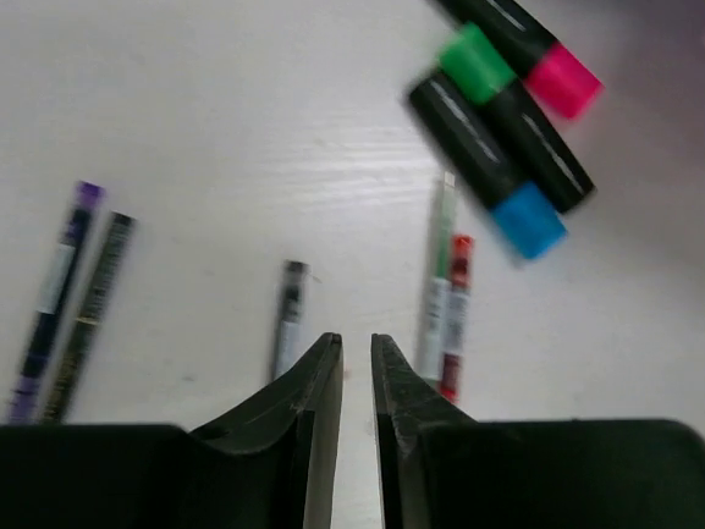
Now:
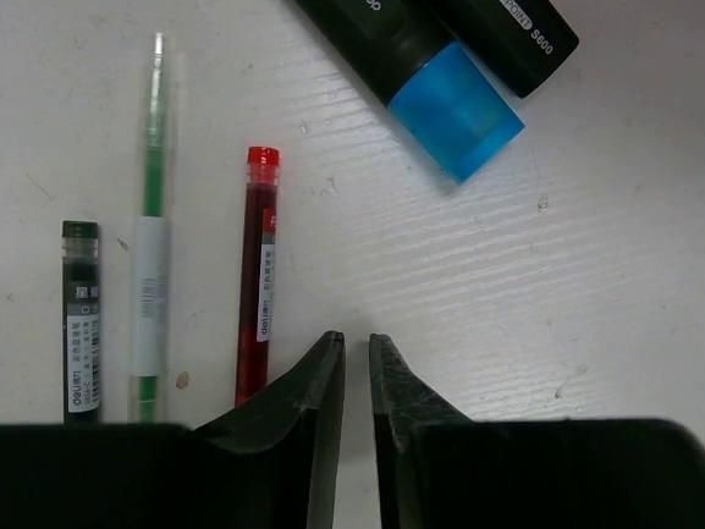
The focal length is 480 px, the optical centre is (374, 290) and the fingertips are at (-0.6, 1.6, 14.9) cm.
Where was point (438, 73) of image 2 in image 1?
[521, 198]
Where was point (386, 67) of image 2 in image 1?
[491, 190]
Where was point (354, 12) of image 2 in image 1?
[478, 158]
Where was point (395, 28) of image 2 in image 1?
[500, 170]
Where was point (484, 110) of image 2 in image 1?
[547, 222]
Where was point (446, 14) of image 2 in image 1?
[523, 164]
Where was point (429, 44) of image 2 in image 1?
[517, 181]
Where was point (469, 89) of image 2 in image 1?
[539, 209]
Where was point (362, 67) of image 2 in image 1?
[476, 188]
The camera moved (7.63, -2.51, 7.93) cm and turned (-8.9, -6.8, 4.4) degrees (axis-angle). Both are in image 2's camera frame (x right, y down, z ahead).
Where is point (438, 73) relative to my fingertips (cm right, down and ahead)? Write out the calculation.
Match in image 1: (521, 198)
Lens distortion: small
Corrected for the turn = (521, 198) rotated by (8.9, 6.8, -4.4) degrees = (583, 97)
Parallax in x = 583 - 438 = 145 px
Pixels from centre = 583 - 374 = 209 px
Depth = (focal length * move right - pixels from centre * move ahead) / parallax = (480 * 7.63 - 209 * 7.93) / 145 = (3662.4 - 1657.37) / 145 = 2005.03 / 145 = 13.8 cm
Right of the camera = (x - centre x) * depth / focal length = (438 - 374) * 13.8 / 480 = 1.8 cm
Down from the camera = (y - centre y) * depth / focal length = (73 - 290) * 13.8 / 480 = -6.2 cm
Offset = (right, down, depth) - fingertips = (1.8, -6.2, 13.8) - (-0.6, 1.6, 14.9) = (2.4, -7.8, -1.1) cm
If I closed now, would that point be between the fingertips? no
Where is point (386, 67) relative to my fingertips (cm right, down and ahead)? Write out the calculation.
Match in image 1: (491, 190)
Lens distortion: small
Corrected for the turn = (491, 190) rotated by (8.9, 6.8, -4.4) degrees = (549, 92)
Parallax in x = 549 - 386 = 163 px
Pixels from centre = 549 - 374 = 175 px
Depth = (focal length * move right - pixels from centre * move ahead) / parallax = (480 * 7.63 - 175 * 7.93) / 163 = (3662.4 - 1387.75) / 163 = 2274.65 / 163 = 14.0 cm
Right of the camera = (x - centre x) * depth / focal length = (386 - 374) * 14.0 / 480 = 0.3 cm
Down from the camera = (y - centre y) * depth / focal length = (67 - 290) * 14.0 / 480 = -6.5 cm
Offset = (right, down, depth) - fingertips = (0.3, -6.5, 14.0) - (-0.6, 1.6, 14.9) = (0.9, -8.1, -0.9) cm
If I closed now, would that point be between the fingertips? no
